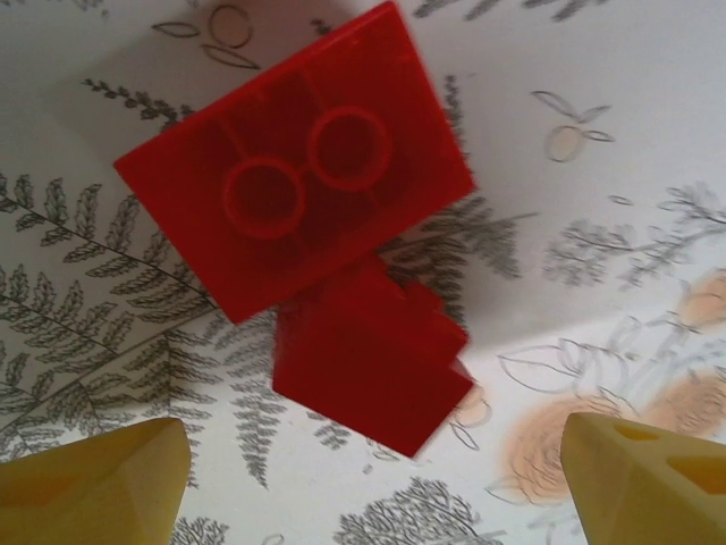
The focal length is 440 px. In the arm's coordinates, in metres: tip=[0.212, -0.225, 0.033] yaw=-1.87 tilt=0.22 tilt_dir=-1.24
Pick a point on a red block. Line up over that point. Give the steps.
Red block: at (331, 153)
Where the gripper would land: (360, 384)
Offset right in the image ≈ -0.006 m
Offset up in the image ≈ 0.058 m
Image right, in the arm's axes = (cos(yaw), sin(yaw)) = (cos(-1.87), sin(-1.87)) = (-0.295, -0.956)
Image up, in the arm's axes = (-sin(yaw), cos(yaw)) = (0.956, -0.295)
Move = offset right × image right + offset up × image up = -0.006 × (-0.295, -0.956) + 0.058 × (0.956, -0.295) = (0.057, -0.011) m
New position = tip + move = (0.212, -0.225) + (0.057, -0.011) = (0.269, -0.236) m
Length of the move = √(0.057² + (-0.011)²) = 0.058 m
Lined up before the move (within 0.02 m)? 0.058 ≥ 0.02, so no
